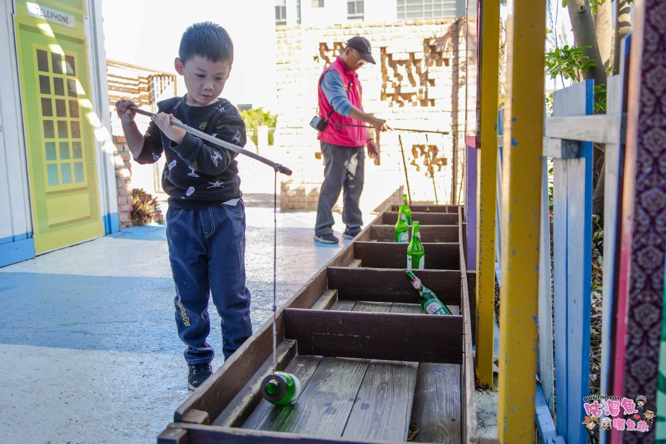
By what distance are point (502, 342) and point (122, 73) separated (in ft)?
31.1

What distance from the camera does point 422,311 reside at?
3.28m

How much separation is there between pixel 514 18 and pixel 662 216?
0.63 m

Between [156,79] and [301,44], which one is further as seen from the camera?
[156,79]

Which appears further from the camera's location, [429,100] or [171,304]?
[429,100]

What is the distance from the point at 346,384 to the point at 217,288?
0.87 metres

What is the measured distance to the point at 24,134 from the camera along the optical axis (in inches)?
227

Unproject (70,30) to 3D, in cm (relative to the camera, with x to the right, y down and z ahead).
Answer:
(-305, -223, 655)

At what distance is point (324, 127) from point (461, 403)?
479 cm

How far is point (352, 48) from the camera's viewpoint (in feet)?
20.6

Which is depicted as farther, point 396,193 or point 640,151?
point 396,193

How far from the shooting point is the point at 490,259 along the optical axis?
2582 millimetres

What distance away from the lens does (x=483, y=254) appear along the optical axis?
2.59 metres

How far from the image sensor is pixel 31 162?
5.89 metres

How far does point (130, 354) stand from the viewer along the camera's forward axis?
10.6 feet

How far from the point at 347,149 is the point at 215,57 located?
4.06 m

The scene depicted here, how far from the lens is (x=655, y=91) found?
1007 millimetres

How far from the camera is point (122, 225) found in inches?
306

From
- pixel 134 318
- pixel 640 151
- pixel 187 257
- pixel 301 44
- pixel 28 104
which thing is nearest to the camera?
pixel 640 151

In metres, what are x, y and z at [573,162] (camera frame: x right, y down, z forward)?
(0.77, -0.19, 1.81)

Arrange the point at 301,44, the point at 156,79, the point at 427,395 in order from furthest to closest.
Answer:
the point at 156,79
the point at 301,44
the point at 427,395

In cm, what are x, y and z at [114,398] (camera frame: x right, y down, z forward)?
(-105, 84, 269)

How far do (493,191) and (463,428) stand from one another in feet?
3.63
